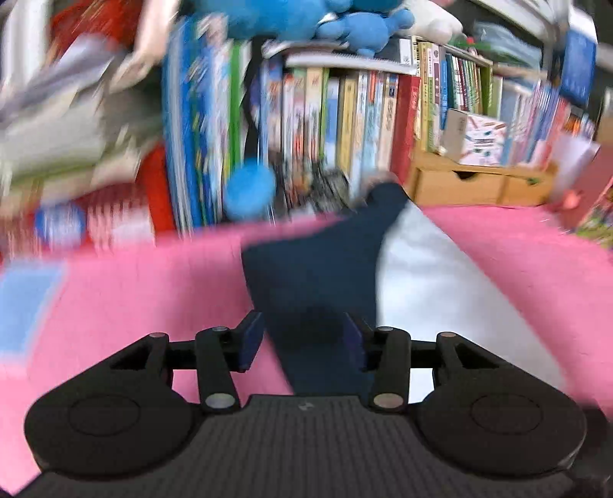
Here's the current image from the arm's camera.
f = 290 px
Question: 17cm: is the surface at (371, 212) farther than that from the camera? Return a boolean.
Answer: True

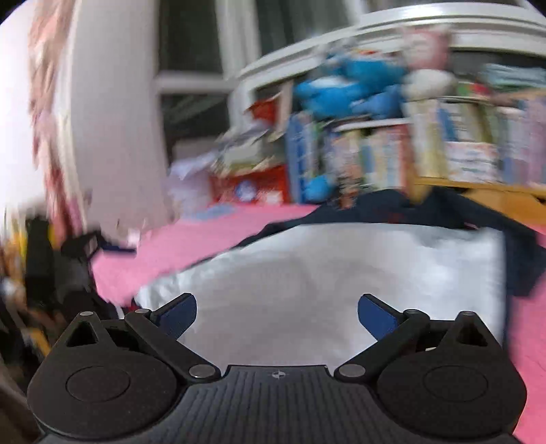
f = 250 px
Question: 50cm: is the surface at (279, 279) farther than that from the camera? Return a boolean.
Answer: False

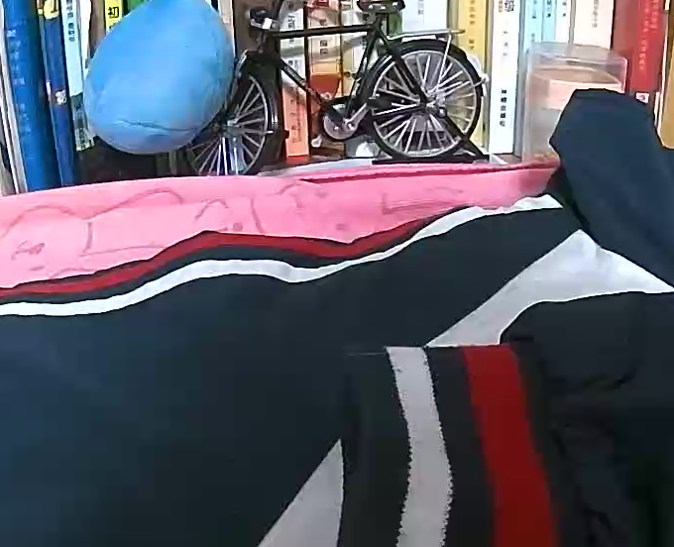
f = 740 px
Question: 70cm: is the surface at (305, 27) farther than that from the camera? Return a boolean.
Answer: False

